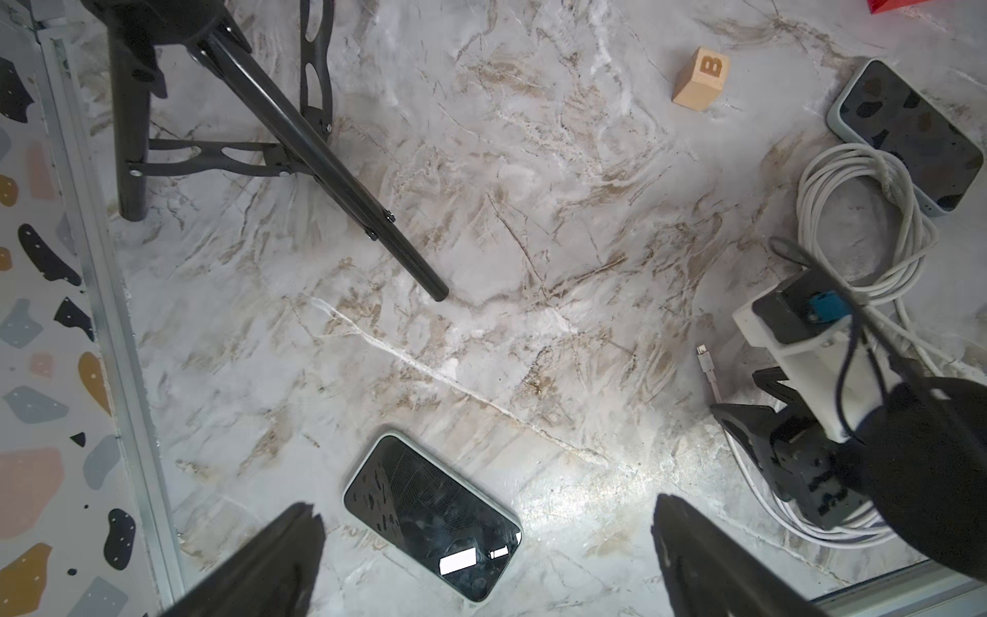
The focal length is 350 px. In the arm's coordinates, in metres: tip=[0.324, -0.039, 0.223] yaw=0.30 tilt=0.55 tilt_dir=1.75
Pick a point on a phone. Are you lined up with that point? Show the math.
Phone: at (423, 508)
Going straight down, the gripper lands at: (470, 400)
Gap right in the image ~ -0.040 m
Gap up in the image ~ -0.083 m
Image right, in the arm's axes = (cos(yaw), sin(yaw)) = (cos(0.30), sin(0.30)) = (0.955, 0.296)
Image up, in the arm's axes = (-sin(yaw), cos(yaw)) = (-0.296, 0.955)
Move = gap right * image right + gap up * image up = -0.040 * (0.955, 0.296) + (-0.083) * (-0.296, 0.955) = (-0.014, -0.091) m
Target = tip + move = (0.324, -0.039) + (-0.014, -0.091) = (0.310, -0.130) m
Length of the move = sqrt((-0.014)**2 + (-0.091)**2) = 0.092 m
Lined up (within 0.02 m)? 0.092 >= 0.02, so no
